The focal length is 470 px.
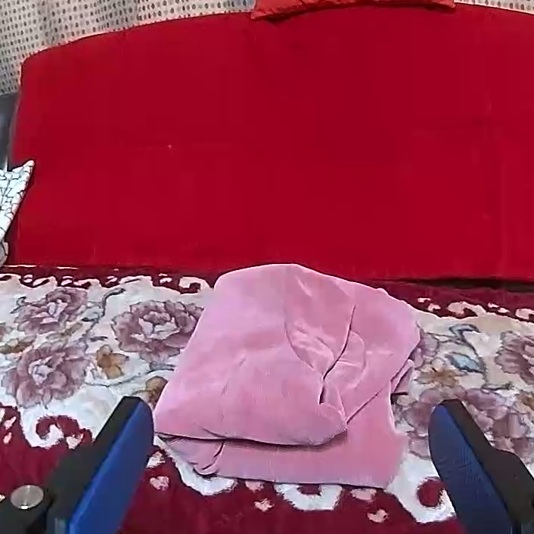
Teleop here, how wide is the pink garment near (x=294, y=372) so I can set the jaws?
around 21.4 cm

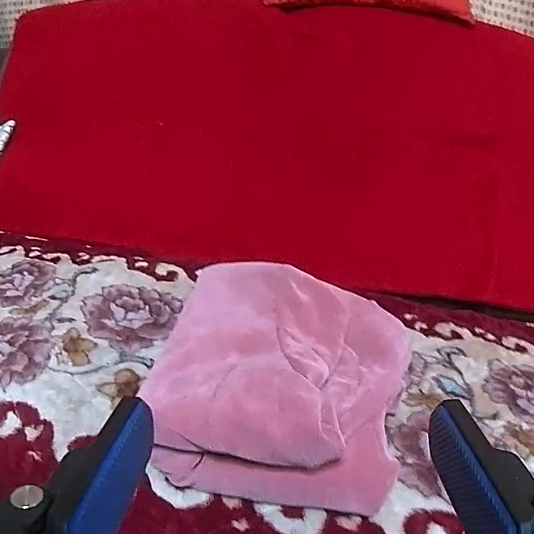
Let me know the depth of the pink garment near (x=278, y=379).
around 35.6 cm

